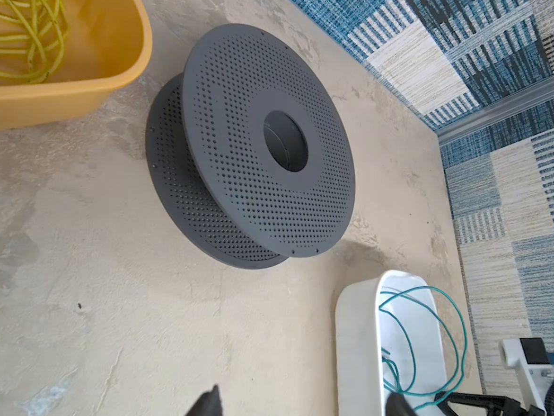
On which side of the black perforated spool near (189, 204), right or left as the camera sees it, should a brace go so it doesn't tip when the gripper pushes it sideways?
left
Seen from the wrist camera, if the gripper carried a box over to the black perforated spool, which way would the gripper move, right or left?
left
